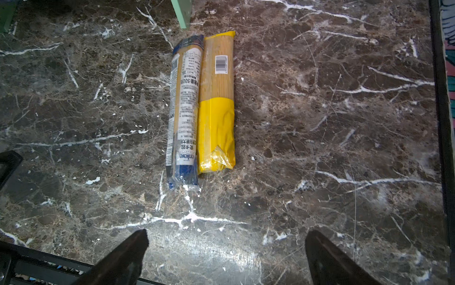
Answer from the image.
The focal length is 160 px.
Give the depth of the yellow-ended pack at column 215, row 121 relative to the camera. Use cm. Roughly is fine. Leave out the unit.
29
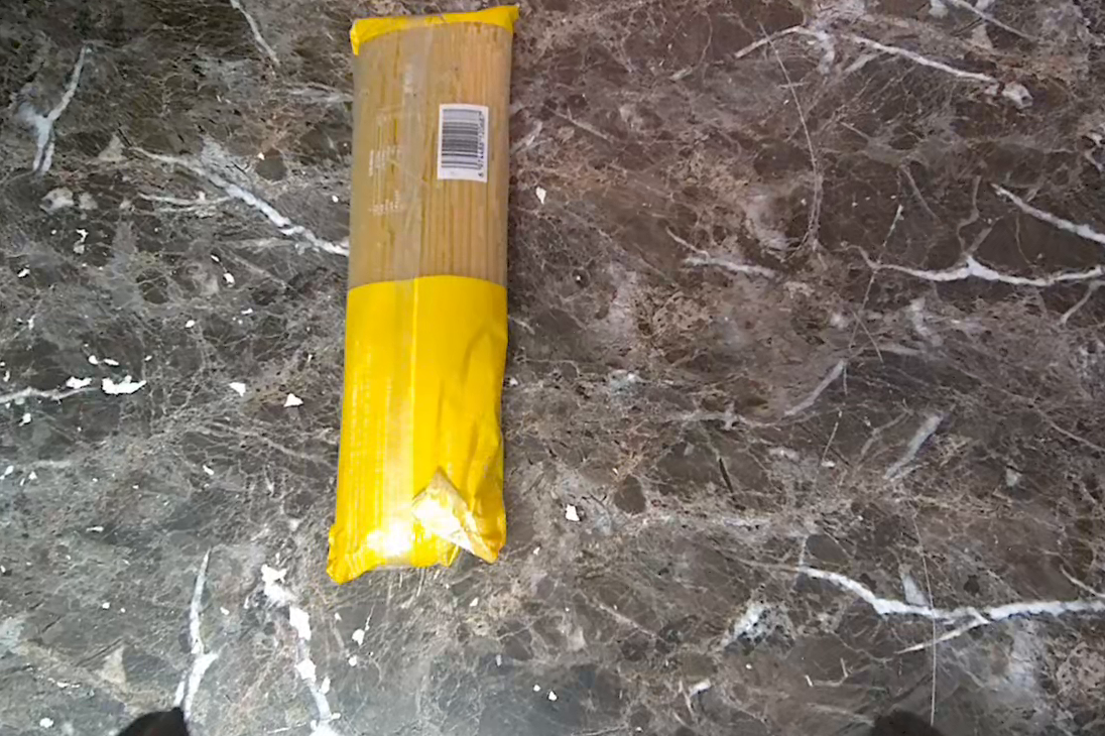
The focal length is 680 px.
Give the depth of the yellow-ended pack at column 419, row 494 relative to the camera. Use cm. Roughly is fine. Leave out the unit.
30
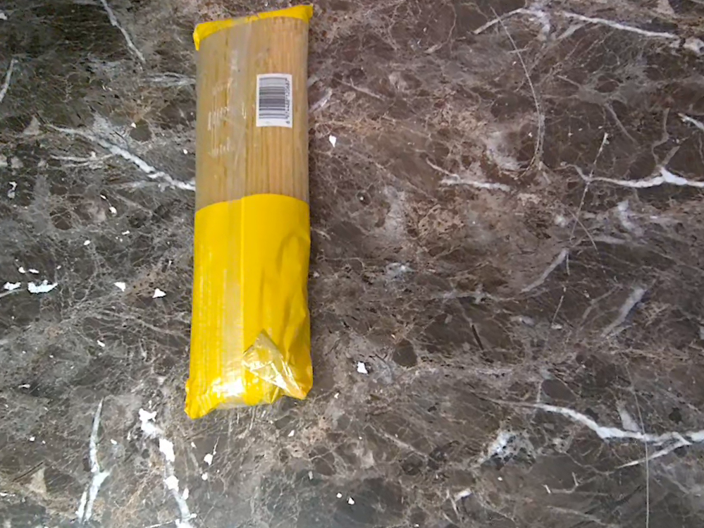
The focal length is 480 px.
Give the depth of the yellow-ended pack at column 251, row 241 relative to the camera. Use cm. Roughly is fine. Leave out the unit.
30
